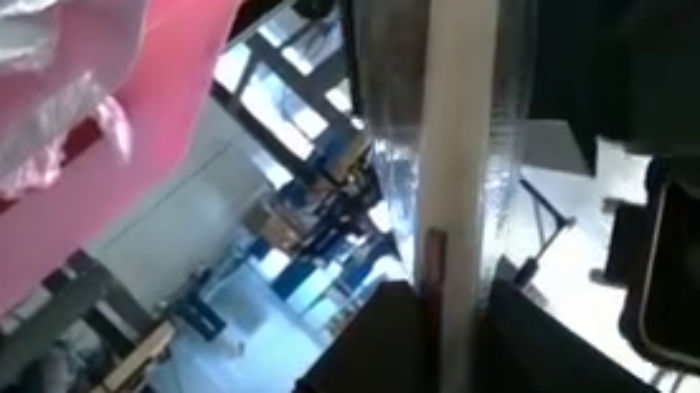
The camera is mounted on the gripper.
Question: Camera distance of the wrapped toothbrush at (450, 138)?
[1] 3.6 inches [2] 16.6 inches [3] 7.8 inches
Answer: 1

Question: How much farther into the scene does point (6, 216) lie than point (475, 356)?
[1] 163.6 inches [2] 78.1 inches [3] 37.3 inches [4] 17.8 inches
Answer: 4

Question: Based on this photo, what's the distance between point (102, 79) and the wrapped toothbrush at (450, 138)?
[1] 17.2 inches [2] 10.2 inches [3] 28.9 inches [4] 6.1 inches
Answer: 2

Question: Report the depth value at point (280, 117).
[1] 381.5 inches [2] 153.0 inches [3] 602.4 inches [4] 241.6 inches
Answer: 2

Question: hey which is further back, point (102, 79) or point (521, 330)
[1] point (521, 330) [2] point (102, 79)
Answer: 2

